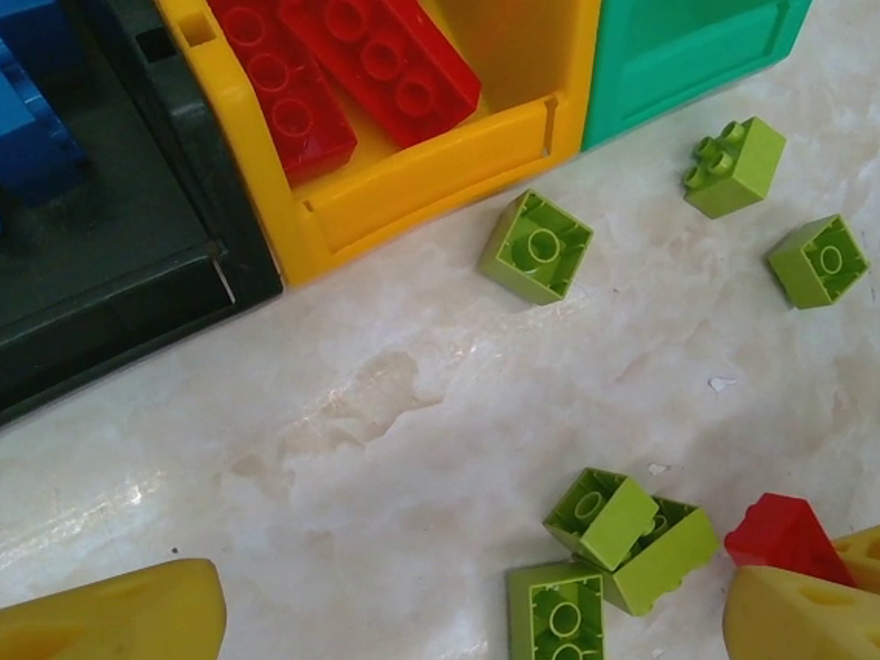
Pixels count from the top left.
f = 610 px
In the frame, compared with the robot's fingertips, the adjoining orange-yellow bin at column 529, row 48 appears higher.
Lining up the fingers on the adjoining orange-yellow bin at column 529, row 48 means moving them 0.019 m to the right and 0.082 m up.
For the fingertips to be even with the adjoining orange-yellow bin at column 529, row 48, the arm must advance 0.168 m.
